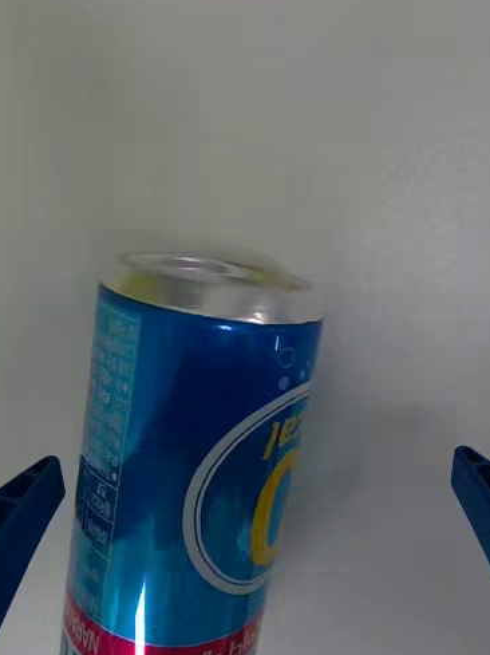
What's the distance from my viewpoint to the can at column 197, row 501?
around 110 millimetres

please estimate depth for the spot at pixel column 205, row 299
around 101 millimetres

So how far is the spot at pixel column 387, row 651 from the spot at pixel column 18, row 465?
around 129 millimetres

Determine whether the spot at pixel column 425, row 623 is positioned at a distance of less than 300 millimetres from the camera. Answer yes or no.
yes

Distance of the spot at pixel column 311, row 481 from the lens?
around 158 millimetres

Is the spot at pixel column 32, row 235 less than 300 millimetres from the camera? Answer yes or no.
yes

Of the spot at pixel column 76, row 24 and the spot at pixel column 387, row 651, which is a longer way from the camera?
the spot at pixel column 387, row 651

